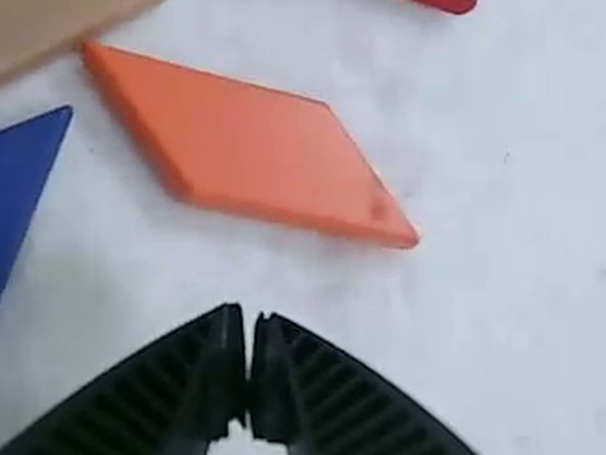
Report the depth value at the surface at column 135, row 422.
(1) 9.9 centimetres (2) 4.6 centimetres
1
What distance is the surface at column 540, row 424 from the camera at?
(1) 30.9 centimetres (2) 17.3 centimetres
2
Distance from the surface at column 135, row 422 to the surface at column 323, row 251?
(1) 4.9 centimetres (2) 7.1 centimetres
2
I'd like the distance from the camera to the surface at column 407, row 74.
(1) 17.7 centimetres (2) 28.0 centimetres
1
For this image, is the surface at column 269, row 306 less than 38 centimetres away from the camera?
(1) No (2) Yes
2
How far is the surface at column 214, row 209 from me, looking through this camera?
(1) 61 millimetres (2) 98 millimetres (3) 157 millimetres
3
